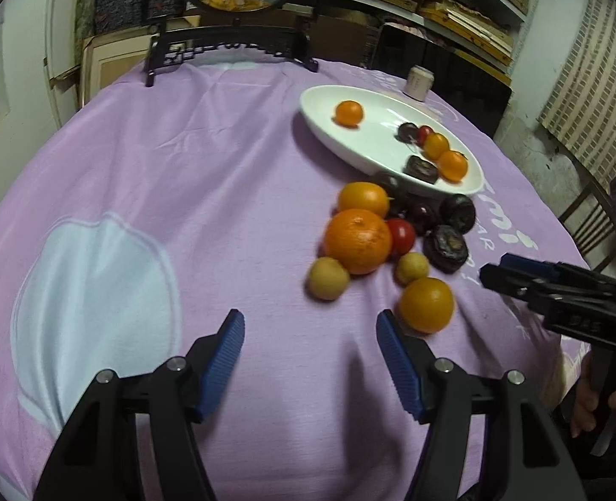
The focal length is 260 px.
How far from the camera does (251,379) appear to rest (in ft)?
0.394

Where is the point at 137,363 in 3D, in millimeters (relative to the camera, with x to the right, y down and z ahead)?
(-89, 59, 106)

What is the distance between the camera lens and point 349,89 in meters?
0.347

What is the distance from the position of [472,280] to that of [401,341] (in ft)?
0.511

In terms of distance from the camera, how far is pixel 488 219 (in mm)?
269

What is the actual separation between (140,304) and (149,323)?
0.49 inches

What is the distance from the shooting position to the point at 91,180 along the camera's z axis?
0.174m

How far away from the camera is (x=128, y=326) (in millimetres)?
114

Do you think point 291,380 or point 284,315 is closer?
point 291,380

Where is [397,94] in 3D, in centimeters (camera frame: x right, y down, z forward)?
(21.4, -36.9, 51.6)

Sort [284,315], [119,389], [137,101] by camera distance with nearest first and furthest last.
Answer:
[119,389], [284,315], [137,101]

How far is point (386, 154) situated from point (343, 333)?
22.5 cm

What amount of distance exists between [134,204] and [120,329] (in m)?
0.101

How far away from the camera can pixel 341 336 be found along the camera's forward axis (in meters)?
0.146

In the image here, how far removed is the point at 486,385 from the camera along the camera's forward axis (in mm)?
66

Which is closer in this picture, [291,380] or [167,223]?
[291,380]

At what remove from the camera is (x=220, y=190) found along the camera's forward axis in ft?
0.617

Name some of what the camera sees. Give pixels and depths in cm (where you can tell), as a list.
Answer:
- stand (233, 39): 41.4 cm
- chair (598, 195)
